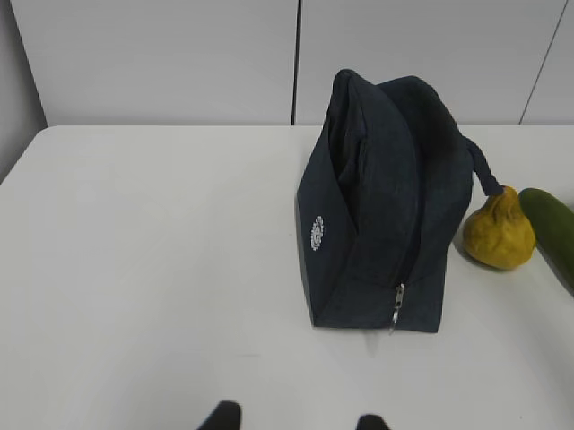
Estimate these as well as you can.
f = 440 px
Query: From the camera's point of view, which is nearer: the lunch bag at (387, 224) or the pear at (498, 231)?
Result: the lunch bag
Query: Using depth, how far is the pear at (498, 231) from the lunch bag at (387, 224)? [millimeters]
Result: ~152 millimeters
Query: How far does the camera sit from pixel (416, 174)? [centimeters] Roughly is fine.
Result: ~31 centimeters
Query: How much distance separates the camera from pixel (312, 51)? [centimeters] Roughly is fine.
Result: ~56 centimeters
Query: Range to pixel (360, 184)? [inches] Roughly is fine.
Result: ~12 inches
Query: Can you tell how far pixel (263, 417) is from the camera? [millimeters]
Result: ~322 millimeters
